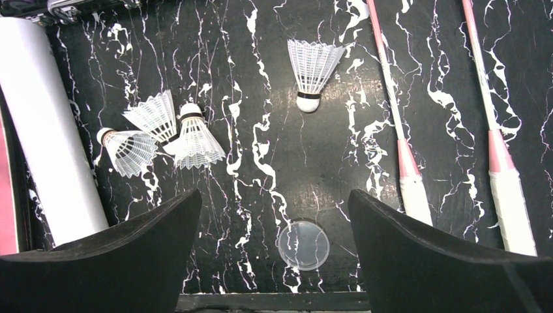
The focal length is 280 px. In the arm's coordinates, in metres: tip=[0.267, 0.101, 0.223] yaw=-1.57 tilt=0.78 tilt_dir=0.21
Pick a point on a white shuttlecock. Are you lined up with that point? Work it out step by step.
White shuttlecock: at (315, 57)
Spot straight below the gripper: (309, 158)
Gap right in the picture: about 0.010 m
Gap up in the picture: about 0.109 m
Picture right, in the arm's axes = (cos(yaw), sin(yaw)) = (cos(-1.57), sin(-1.57)) = (0.001, -1.000)
Picture up, in the arm's axes = (-sin(yaw), cos(yaw)) = (1.000, 0.001)
Move = gap right * picture right + gap up * picture up = 0.010 * (0.001, -1.000) + 0.109 * (1.000, 0.001) = (0.109, -0.010) m
Target = tip + move = (0.267, 0.101) + (0.109, -0.010) = (0.376, 0.091) m
Distance to move = sqrt(0.109^2 + (-0.010)^2) = 0.109 m
Lined up (within 0.02 m)? 0.109 >= 0.02, so no
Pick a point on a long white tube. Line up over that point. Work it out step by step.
Long white tube: at (31, 84)
Spot straight below the gripper: (309, 158)
Gap right in the picture: about -0.347 m
Gap up in the picture: about 0.092 m
Picture right, in the arm's axes = (cos(yaw), sin(yaw)) = (cos(-1.57), sin(-1.57)) = (0.001, -1.000)
Picture up, in the arm's axes = (-sin(yaw), cos(yaw)) = (1.000, 0.001)
Move = gap right * picture right + gap up * picture up = -0.347 * (0.001, -1.000) + 0.092 * (1.000, 0.001) = (0.092, 0.347) m
Target = tip + move = (0.267, 0.101) + (0.092, 0.347) = (0.359, 0.448) m
Distance to move = sqrt(0.092^2 + 0.347^2) = 0.359 m
Lined up to begin with (within 0.02 m)? 0.359 >= 0.02, so no
